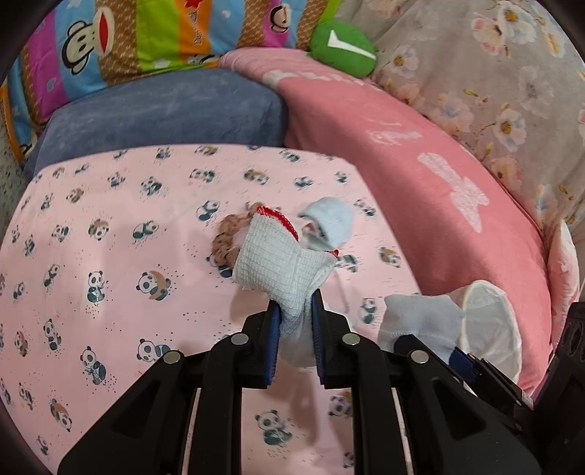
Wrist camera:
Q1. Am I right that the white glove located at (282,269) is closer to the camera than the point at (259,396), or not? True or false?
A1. True.

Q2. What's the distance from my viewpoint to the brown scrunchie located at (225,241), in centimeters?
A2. Approximately 21.4 cm.

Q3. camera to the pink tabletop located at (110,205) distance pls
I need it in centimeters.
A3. Approximately 21.2 cm.

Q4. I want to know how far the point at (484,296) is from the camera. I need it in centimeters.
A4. Approximately 31.7 cm.

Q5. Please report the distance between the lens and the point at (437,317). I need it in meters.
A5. Approximately 0.123 m.

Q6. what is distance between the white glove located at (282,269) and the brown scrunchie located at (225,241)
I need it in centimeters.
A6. Approximately 12.1 cm.

